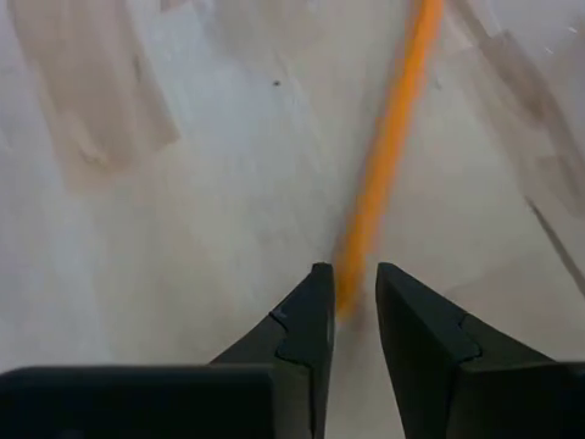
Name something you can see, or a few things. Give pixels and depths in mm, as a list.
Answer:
- pale wooden tabletop [121, 183]: 138 mm
- long orange pencil [390, 135]: 121 mm

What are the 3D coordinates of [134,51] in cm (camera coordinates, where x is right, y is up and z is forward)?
(-5.6, 5.9, 14.5)

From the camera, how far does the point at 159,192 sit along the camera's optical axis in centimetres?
13.4

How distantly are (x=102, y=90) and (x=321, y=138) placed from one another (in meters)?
0.080

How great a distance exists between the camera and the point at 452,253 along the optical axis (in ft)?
0.370

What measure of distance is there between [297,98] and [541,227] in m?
0.084

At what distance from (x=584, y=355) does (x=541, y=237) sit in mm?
34

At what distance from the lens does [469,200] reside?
114mm

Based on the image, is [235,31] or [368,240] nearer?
[368,240]

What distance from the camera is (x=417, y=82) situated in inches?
4.84

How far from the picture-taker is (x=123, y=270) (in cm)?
13.2

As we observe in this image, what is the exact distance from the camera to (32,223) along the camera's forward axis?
0.142 metres

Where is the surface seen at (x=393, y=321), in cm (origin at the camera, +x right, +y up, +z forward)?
(2.3, -2.3, 8.9)

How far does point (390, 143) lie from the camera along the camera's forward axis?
12.1cm

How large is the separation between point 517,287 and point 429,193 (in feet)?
0.120

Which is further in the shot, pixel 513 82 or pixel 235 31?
pixel 235 31

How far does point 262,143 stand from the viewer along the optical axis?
0.130 meters

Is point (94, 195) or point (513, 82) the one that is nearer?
point (513, 82)
